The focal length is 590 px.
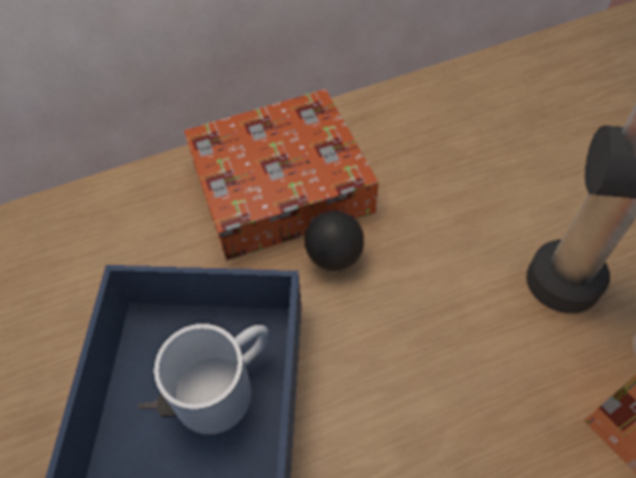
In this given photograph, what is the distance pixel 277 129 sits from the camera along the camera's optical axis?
2.368 feet

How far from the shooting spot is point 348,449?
56.8 centimetres

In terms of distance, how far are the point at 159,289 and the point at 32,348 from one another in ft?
0.51

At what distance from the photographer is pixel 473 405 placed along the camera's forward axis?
0.59 m

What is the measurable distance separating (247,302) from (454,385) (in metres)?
0.23

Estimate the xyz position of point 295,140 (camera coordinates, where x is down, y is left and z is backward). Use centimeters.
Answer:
(-11.9, 2.8, -71.1)

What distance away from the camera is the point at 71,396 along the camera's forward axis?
1.711 ft

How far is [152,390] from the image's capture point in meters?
0.60

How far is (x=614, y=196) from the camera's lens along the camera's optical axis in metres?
0.50

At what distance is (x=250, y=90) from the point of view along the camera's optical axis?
93.3 cm

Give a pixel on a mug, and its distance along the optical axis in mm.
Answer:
[207,376], 599 mm

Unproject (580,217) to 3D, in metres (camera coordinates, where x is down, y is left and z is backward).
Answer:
(-0.020, -0.236, -0.559)

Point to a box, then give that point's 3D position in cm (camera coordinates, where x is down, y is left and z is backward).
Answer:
(279, 172), at (-7.7, 4.6, -68.4)

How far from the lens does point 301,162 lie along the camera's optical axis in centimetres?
69.1
